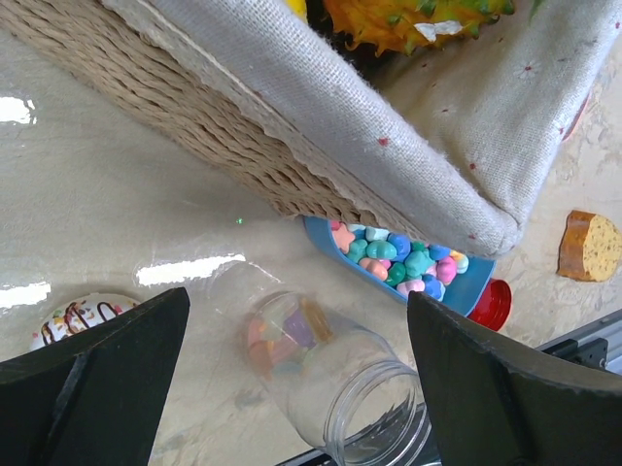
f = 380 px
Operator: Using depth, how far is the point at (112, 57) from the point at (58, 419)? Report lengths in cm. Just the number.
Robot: 12.7
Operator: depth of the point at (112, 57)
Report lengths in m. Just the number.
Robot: 0.141
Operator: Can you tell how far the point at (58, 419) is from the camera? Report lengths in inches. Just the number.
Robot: 2.8
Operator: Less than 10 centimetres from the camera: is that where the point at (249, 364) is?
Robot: No.
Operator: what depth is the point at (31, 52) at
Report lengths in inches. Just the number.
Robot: 7.7
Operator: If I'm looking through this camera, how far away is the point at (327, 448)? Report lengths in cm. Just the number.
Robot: 18.8
